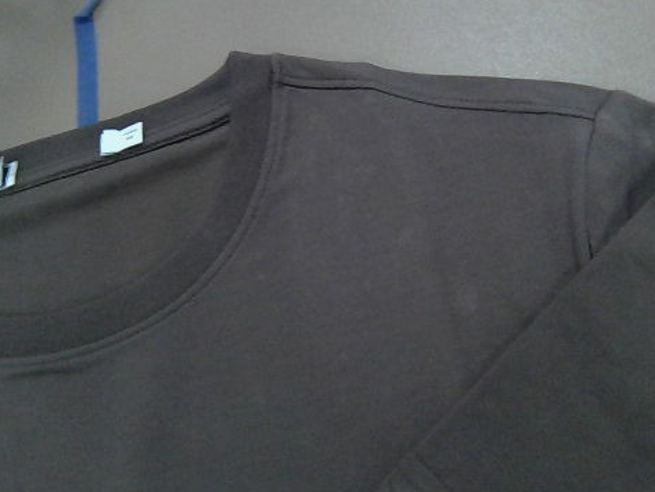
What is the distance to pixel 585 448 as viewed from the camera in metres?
0.202

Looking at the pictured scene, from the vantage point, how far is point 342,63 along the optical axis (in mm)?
273

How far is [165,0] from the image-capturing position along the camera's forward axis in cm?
30.5

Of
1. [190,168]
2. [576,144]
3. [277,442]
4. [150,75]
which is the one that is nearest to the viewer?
[277,442]

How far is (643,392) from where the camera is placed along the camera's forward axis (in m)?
0.205

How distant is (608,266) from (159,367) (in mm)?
165

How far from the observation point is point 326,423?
0.722 feet

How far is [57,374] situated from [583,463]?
190mm

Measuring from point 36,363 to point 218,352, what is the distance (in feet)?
0.241

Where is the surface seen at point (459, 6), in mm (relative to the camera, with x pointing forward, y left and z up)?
(274, -56, 102)

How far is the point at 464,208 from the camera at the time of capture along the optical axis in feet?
0.786

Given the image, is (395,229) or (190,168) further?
(190,168)

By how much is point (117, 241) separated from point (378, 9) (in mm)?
150

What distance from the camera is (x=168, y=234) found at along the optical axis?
10.19 inches

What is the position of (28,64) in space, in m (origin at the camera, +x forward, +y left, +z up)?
(0.306, 0.143, 0.087)

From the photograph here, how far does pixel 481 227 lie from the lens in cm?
23.6

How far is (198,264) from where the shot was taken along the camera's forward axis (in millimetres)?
251

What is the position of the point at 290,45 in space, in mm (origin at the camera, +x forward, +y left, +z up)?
(282, 16, 89)

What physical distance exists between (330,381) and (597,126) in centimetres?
13.8

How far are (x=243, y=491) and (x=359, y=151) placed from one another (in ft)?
0.439

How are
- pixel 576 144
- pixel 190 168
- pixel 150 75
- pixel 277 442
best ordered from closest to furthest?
pixel 277 442
pixel 576 144
pixel 190 168
pixel 150 75

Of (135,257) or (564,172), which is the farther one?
(135,257)
